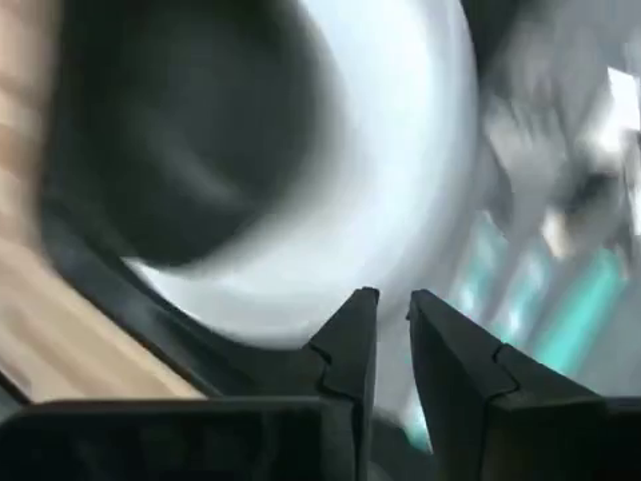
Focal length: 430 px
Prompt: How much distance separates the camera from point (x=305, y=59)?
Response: 22.6 cm.

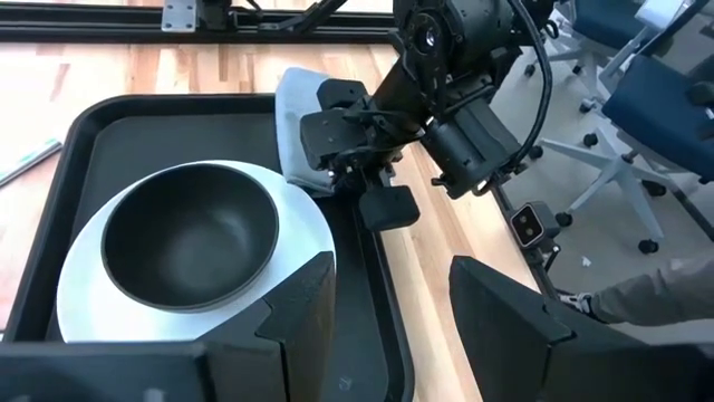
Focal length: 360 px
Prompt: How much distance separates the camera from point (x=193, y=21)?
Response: 57.5 cm.

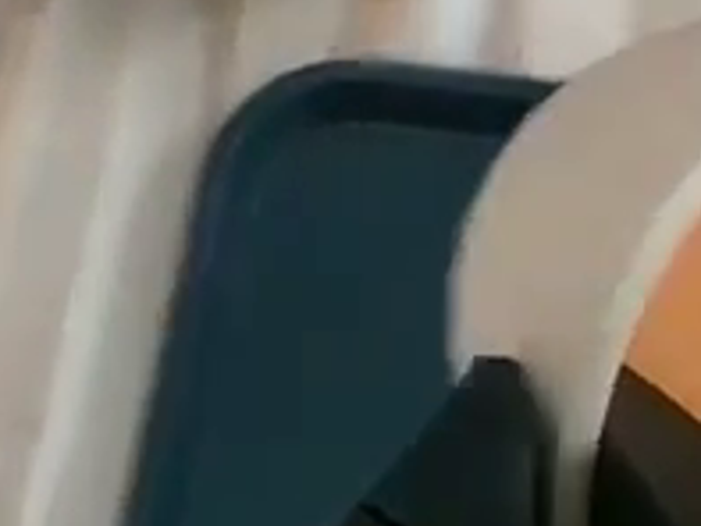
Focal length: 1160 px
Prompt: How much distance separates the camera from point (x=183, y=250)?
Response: 48.4 cm.

